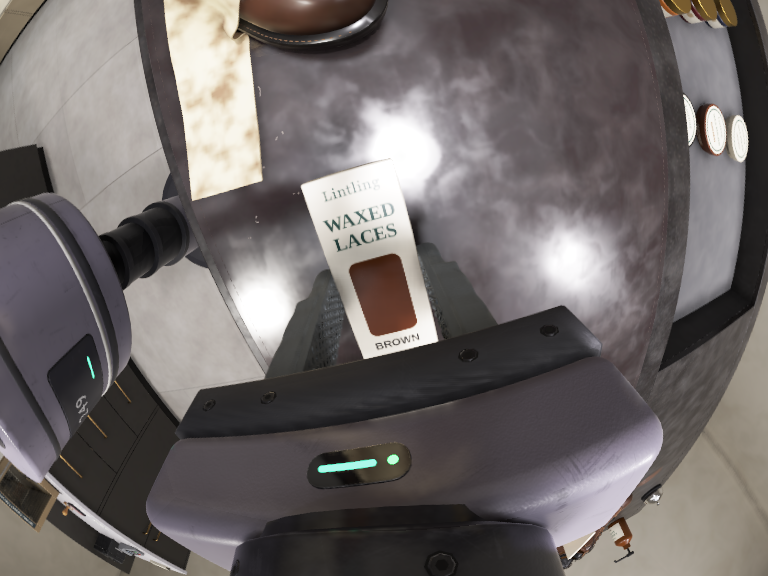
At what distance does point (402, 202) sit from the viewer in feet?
0.508

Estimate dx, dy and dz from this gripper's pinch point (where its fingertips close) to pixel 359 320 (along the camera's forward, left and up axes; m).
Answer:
(-0.002, 0.012, -0.028)

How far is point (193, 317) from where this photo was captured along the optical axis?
1314mm

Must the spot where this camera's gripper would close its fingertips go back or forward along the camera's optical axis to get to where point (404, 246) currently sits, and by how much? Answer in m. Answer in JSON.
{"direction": "back", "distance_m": 0.020}

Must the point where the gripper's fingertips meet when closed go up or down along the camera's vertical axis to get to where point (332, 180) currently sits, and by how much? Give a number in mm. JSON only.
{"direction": "up", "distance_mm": 46}

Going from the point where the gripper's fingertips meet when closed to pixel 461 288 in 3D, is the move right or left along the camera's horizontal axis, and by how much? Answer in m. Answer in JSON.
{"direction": "right", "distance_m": 0.033}

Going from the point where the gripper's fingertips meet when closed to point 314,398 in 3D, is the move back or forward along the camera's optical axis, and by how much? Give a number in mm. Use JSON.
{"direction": "back", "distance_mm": 118}

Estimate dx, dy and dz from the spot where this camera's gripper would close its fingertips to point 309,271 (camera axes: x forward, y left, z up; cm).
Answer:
(3.2, 5.1, 0.4)

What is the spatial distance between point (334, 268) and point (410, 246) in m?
0.043

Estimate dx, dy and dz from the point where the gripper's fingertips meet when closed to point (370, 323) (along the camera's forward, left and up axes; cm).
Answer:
(0.0, 0.5, -2.9)

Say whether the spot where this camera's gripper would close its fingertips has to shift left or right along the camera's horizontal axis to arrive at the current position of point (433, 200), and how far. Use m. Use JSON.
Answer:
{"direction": "right", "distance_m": 0.036}

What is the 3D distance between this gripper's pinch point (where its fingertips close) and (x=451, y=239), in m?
0.062

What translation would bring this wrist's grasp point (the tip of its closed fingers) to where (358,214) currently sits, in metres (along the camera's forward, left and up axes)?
(-0.029, 0.011, 0.030)

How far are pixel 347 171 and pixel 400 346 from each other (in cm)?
11.0

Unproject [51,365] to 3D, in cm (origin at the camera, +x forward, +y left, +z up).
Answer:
(18.5, 35.8, -8.3)

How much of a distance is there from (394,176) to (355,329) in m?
0.093

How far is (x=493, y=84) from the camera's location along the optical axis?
0.165 meters

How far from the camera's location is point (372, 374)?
7.1 cm

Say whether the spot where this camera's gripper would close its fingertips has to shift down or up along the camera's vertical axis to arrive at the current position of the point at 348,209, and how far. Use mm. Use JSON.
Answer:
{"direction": "up", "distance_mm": 32}

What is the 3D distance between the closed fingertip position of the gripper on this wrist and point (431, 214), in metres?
0.057
